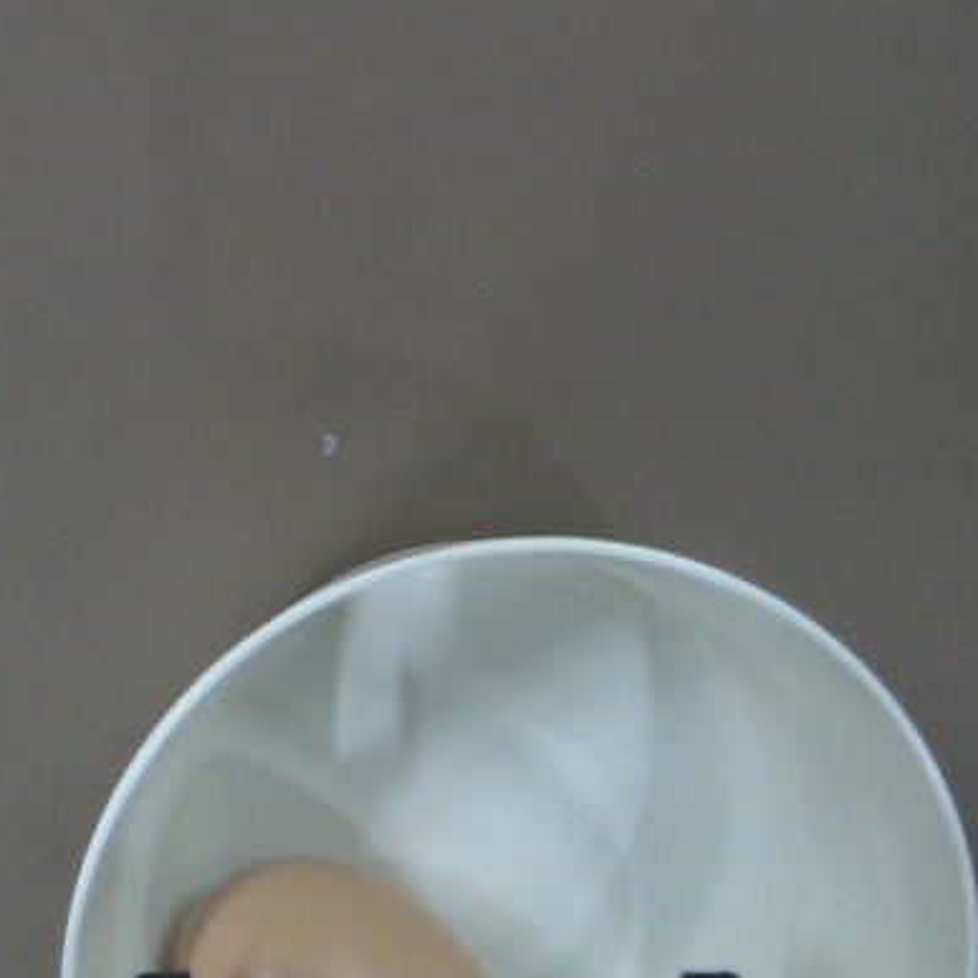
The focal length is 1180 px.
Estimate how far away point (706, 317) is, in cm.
19.1
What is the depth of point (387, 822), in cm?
19.8
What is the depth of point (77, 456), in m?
0.188
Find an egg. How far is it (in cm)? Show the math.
Position in the image: (329, 923)
Endpoints: (178, 922), (440, 922)
Apparent size = 440 - 178 = 262 px
Actual size ~ 4.4 cm
Distance from the camera = focal length * actual size / apparent size = 1180 * 4.4 / 262 = 19.8 cm
